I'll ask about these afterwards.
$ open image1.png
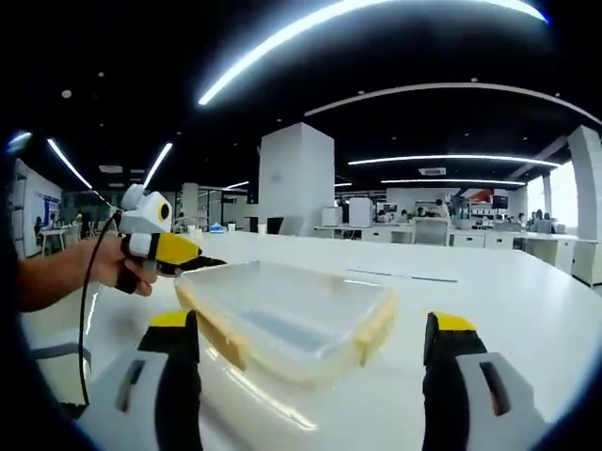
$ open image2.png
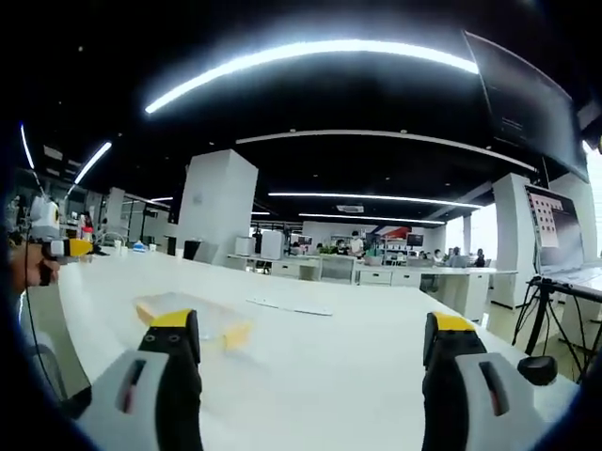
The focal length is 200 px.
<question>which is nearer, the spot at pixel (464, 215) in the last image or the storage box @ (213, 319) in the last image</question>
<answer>The storage box @ (213, 319) in the last image.</answer>
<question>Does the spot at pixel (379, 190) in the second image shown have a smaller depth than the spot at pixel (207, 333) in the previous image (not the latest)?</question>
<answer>Nope.</answer>
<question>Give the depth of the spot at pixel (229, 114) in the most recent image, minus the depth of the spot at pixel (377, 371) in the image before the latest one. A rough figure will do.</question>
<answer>2.20 m.</answer>
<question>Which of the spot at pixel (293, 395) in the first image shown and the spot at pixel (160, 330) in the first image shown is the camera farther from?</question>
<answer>The spot at pixel (293, 395) in the first image shown.</answer>
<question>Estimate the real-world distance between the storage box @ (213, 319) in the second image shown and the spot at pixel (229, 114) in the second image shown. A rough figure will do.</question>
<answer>2.96 m.</answer>
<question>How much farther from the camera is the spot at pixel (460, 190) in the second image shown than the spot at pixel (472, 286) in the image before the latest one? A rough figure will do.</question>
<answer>3.48 m.</answer>
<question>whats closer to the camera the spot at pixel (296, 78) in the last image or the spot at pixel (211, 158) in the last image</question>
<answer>The spot at pixel (296, 78) in the last image.</answer>
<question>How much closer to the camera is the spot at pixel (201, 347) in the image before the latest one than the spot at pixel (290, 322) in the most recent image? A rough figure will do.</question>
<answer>0.31 m.</answer>
